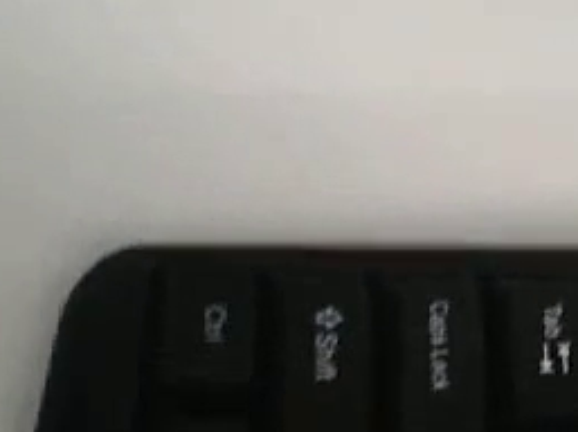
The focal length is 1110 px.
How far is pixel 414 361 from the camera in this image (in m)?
0.179

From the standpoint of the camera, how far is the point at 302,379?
17.9cm

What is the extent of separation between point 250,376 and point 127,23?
86 mm

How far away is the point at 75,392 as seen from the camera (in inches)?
7.20

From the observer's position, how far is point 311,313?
0.184 m

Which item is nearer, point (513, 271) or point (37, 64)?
point (513, 271)

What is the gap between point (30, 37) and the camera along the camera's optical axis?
22.8cm

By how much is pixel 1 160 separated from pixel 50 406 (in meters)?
0.054

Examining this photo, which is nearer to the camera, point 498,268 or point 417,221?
point 498,268

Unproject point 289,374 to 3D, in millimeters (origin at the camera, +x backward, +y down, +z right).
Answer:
(-179, 26, 0)

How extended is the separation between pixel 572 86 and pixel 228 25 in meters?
0.072

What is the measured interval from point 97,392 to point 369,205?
2.54 inches

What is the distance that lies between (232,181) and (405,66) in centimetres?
4.4

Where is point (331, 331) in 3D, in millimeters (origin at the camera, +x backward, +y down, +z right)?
(-182, 19, 7)

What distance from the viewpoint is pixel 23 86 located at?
0.223 m

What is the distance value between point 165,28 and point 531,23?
76 mm

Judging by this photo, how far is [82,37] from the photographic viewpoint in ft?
0.750

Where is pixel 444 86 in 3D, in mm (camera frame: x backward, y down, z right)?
(-226, -26, 32)

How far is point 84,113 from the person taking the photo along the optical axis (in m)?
0.221

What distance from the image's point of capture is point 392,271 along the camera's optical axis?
19.0 cm

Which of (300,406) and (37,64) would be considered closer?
(300,406)
